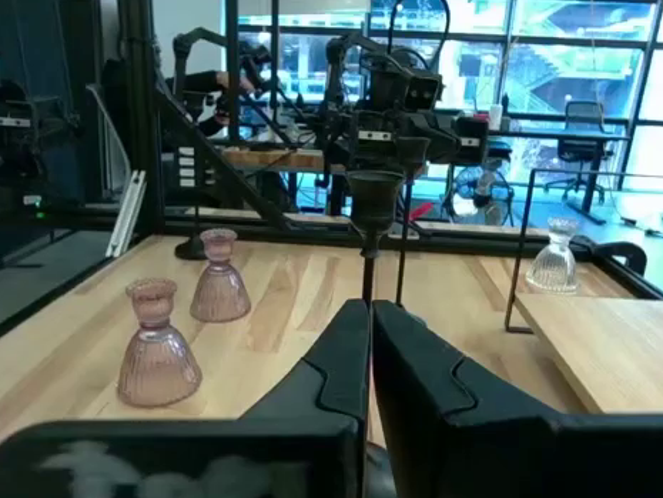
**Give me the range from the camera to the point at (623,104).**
I'd say 416 centimeters.

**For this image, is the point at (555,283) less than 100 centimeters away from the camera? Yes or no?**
yes

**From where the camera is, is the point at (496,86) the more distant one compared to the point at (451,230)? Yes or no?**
yes

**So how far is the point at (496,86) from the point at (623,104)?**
Just about 115 centimeters.

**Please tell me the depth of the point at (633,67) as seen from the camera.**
It's about 405 centimeters away.

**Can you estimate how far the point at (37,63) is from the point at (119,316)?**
My estimate is 294 centimeters.

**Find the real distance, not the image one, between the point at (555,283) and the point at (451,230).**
Close to 22 centimeters.

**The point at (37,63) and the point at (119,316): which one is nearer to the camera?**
Going with the point at (119,316).

